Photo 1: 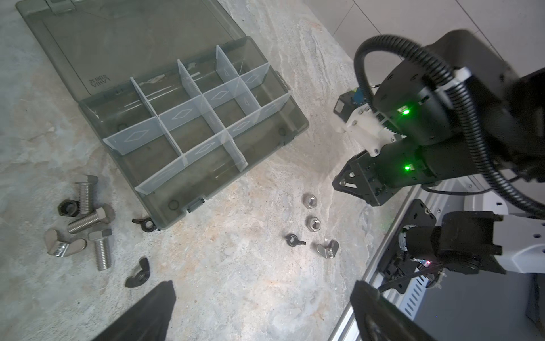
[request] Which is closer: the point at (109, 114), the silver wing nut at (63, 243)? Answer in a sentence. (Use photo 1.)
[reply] Weighing the point at (109, 114) against the silver wing nut at (63, 243) for camera distance, the nearer is the silver wing nut at (63, 243).
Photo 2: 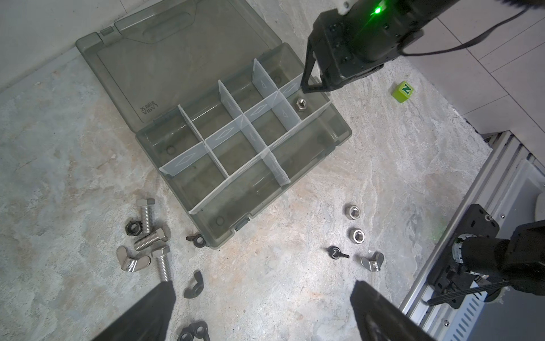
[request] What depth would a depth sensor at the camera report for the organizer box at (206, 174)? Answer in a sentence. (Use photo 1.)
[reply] Relative to the camera, the organizer box at (206, 174) sits at a depth of 33.0 cm.
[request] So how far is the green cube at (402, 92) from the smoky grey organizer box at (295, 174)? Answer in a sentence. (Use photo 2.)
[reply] The straight-line distance between the green cube at (402, 92) and the smoky grey organizer box at (295, 174) is 30.5 cm.
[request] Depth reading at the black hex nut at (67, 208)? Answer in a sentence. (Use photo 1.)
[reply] The distance from the camera to the black hex nut at (67, 208) is 26.5 cm.
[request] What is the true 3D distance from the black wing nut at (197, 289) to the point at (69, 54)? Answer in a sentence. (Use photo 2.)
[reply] A straight line from the black wing nut at (197, 289) to the point at (69, 54) would be 43.0 cm long.
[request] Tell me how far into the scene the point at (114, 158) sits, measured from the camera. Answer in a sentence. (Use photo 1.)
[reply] The z-distance from the camera to the point at (114, 158) is 26.0 cm.
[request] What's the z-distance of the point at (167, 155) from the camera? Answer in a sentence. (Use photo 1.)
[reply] The range from the camera to the point at (167, 155) is 31.7 cm.
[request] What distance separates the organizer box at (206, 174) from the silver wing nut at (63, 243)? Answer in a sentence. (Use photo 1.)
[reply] A string stretched from the organizer box at (206, 174) to the silver wing nut at (63, 243) would measure 20.0 cm.
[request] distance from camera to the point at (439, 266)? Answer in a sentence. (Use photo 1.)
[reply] The z-distance from the camera to the point at (439, 266) is 34.8 cm.
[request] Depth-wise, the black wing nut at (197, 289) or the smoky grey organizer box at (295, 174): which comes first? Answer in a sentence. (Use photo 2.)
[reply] Between the black wing nut at (197, 289) and the smoky grey organizer box at (295, 174), the one more in the foreground is the black wing nut.
